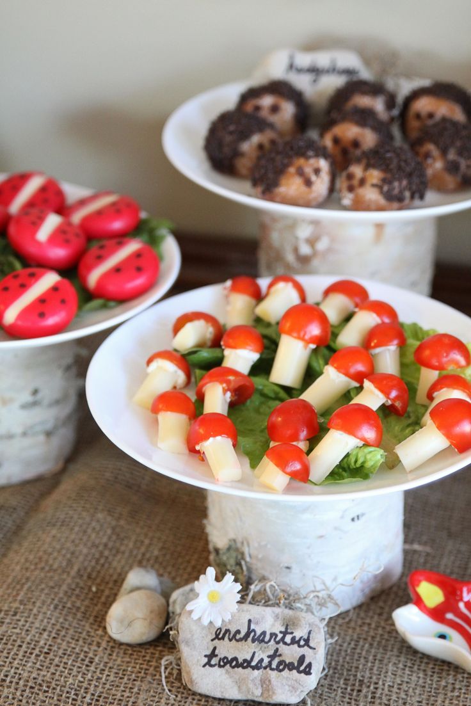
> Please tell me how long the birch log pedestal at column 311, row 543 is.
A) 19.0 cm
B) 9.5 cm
B
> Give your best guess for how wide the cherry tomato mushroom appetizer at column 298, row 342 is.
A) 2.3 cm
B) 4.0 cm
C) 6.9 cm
A
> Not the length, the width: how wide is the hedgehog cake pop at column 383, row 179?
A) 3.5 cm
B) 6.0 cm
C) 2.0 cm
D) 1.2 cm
A
